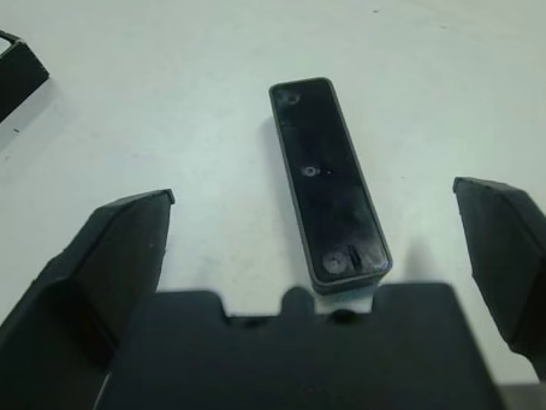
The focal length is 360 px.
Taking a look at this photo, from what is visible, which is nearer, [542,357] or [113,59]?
[542,357]

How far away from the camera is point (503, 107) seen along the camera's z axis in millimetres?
157

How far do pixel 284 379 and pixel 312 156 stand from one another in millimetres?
94

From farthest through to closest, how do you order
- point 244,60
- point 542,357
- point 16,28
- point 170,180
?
1. point 16,28
2. point 244,60
3. point 170,180
4. point 542,357

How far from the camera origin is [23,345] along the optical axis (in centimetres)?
6.8

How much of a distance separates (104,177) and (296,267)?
8.9cm

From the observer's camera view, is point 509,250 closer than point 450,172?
Yes

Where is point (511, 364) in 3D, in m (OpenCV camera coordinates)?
(0.078, 0.052, 0.109)

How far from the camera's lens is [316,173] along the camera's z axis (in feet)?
0.419

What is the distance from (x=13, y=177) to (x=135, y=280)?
3.90 inches

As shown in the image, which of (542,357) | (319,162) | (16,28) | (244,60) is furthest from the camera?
(16,28)

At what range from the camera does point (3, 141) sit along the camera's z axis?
0.167 m

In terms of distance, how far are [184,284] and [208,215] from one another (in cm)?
2.7

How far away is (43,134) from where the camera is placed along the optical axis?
16.8cm

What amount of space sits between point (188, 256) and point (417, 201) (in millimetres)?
92

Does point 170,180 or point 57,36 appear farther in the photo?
point 57,36

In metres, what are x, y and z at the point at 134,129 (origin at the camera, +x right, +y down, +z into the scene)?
(-0.061, -0.034, 0.166)

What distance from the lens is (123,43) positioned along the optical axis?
0.193 metres

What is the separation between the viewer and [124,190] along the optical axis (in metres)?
0.151

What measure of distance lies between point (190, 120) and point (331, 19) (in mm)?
96

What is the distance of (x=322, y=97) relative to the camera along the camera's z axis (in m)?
0.143

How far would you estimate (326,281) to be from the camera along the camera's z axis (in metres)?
0.110

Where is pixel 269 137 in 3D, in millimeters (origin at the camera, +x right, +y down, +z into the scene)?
(-1, -30, 158)
